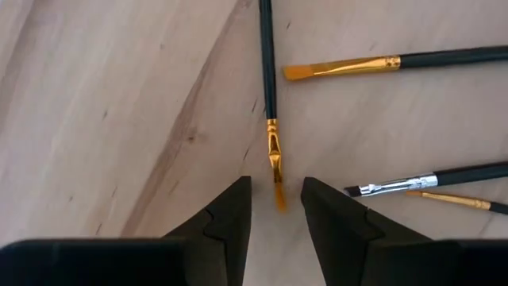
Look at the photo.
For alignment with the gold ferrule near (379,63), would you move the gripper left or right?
right

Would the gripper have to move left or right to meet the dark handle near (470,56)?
right

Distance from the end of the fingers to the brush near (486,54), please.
around 0.094m

